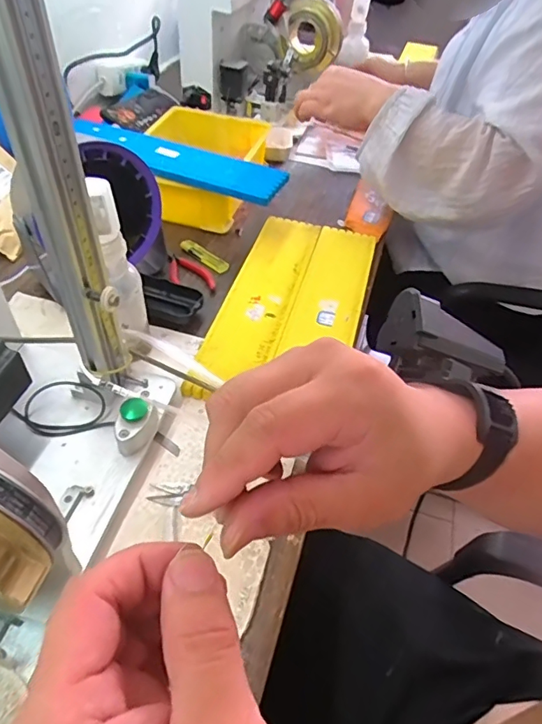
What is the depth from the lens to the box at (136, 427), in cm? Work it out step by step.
Edges: (134, 396), (134, 454)
True size parallel to the image plane: about 5.2 cm
Size in pixels = 454 - 396 = 58 px
Focal length: about 490 px
Distance from the camera = focal length * true size / size in pixels = 490 * 5.2 / 58 = 43.9 cm
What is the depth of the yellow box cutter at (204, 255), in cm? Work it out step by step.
Edges: (181, 241), (227, 271)
True size parallel to the image plane: about 7.4 cm
Size in pixels = sqrt((227 - 181)^2 + (271 - 241)^2) = 55 px
Distance from the camera = focal length * true size / size in pixels = 490 * 7.4 / 55 = 65.9 cm
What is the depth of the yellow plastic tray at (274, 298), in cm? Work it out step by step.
Edges: (199, 362), (373, 238)
True size parallel to the image plane: about 26.6 cm
Size in pixels = sqrt((373 - 199)^2 + (362 - 238)^2) = 214 px
Distance from the camera = focal length * true size / size in pixels = 490 * 26.6 / 214 = 60.9 cm
